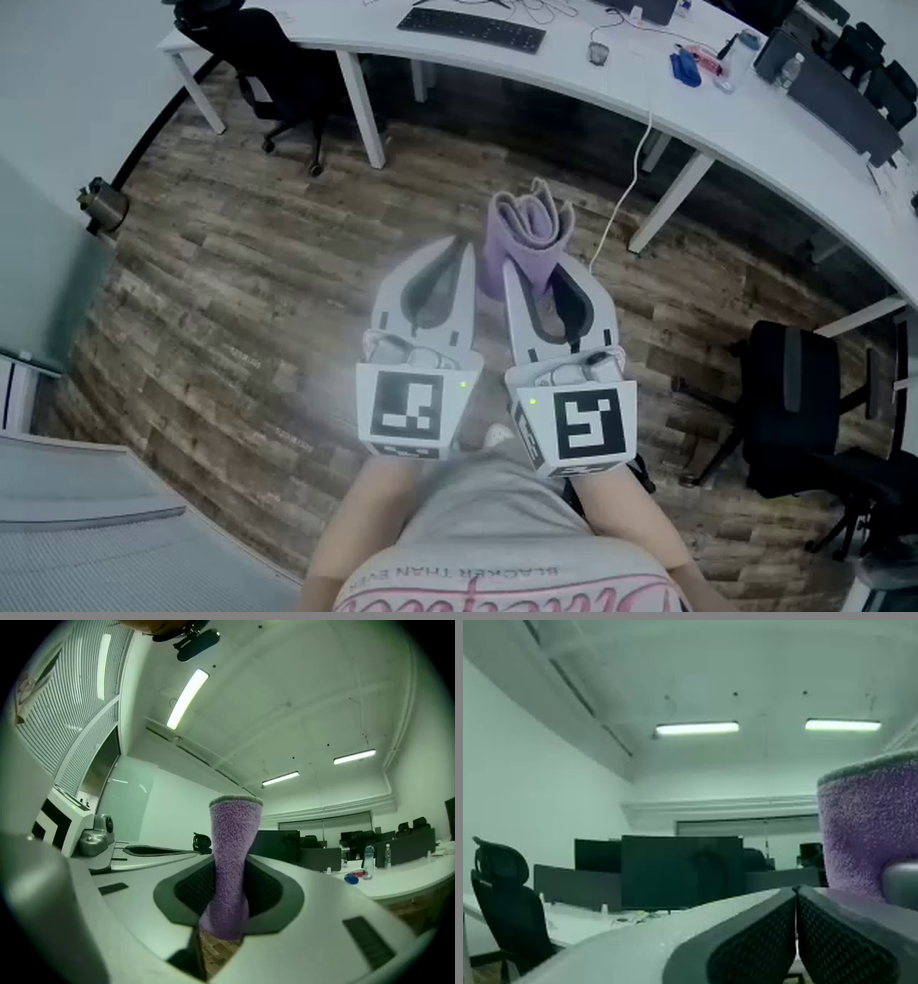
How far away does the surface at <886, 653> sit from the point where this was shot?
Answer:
about 6.1 feet
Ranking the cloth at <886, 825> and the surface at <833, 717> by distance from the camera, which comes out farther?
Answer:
the surface at <833, 717>
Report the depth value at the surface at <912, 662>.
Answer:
about 5.8 feet
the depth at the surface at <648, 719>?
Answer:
about 13.7 feet
